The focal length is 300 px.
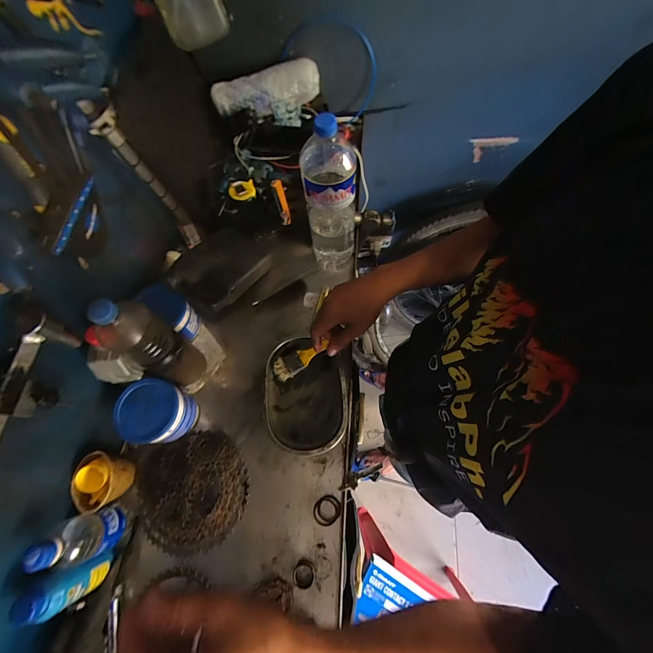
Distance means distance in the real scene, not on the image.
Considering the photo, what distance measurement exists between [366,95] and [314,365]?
2.299 feet

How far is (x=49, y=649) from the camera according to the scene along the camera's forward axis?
0.416 metres

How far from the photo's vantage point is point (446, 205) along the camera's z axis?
1.105 metres

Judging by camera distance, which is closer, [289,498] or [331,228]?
[289,498]

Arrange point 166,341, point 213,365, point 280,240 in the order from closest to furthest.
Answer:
1. point 166,341
2. point 213,365
3. point 280,240

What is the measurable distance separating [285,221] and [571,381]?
22.64 inches

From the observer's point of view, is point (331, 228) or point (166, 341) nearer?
point (166, 341)

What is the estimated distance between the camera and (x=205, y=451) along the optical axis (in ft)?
1.768

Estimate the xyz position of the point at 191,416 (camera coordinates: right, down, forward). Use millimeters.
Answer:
(-245, 162, 545)

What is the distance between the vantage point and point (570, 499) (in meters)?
0.235

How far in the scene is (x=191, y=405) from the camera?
556 mm

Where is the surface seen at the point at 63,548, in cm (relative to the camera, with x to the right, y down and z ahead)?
(-34.6, 29.3, 39.6)

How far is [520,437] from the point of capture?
0.726 feet

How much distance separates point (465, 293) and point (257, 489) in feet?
1.546

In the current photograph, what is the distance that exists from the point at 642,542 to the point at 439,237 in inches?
38.46

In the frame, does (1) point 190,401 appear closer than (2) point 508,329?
No

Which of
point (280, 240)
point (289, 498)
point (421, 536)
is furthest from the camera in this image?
point (421, 536)

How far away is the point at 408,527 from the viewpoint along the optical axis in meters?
1.218

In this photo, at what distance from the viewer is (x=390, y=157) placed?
3.067 ft

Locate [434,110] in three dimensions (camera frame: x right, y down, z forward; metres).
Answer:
(0.294, -0.587, 0.821)

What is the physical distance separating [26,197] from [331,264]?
481 mm

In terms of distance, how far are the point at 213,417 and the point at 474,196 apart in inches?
42.11

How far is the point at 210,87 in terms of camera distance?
687mm
